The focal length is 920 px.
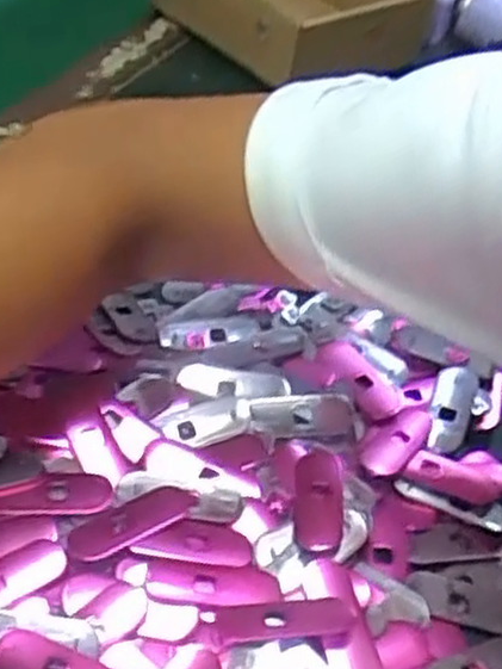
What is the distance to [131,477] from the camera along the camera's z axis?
354mm

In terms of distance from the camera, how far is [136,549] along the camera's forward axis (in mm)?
331

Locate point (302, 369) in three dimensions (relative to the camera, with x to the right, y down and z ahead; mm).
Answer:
(23, 16, 425)

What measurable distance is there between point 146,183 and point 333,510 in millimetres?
143

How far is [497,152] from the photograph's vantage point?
0.935 feet

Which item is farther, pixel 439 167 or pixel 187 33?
pixel 187 33

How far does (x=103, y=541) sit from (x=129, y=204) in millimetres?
123

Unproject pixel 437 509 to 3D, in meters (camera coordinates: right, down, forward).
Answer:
(0.076, 0.072, 0.378)

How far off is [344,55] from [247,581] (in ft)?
1.45

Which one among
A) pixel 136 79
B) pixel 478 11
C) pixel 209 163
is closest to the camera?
pixel 209 163

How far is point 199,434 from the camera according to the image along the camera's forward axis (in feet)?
1.25

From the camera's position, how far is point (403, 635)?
32.7 cm

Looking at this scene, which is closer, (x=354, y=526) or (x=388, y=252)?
(x=388, y=252)

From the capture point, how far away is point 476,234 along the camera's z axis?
0.29m

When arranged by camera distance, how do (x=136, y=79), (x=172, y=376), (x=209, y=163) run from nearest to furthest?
(x=209, y=163) → (x=172, y=376) → (x=136, y=79)

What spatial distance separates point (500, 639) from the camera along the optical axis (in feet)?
1.11

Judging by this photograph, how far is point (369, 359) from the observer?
432mm

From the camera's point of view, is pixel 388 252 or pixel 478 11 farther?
pixel 478 11

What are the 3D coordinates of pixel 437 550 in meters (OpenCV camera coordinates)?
(0.074, 0.086, 0.366)

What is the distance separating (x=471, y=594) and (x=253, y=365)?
0.453 feet

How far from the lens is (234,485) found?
363 mm

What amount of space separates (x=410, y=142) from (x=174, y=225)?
0.289 feet

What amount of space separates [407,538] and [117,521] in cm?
11.7
